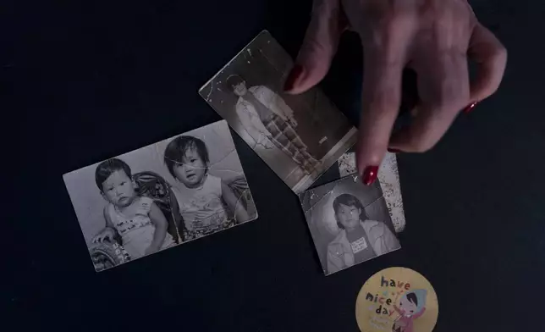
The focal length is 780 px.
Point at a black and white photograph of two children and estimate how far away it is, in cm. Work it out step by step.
Pixel: (160, 195)
Opposite edges: (80, 222), (241, 168)
Span in pixels = √((241 - 80)² + (222 - 168)²) = 170 px
True span ≈ 10.6 cm
Depth = focal length · true span / span in pixels = 780 · 10.6 / 170 = 48.6 cm
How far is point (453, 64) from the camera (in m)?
0.428
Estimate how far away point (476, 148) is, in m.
0.507
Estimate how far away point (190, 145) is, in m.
0.488
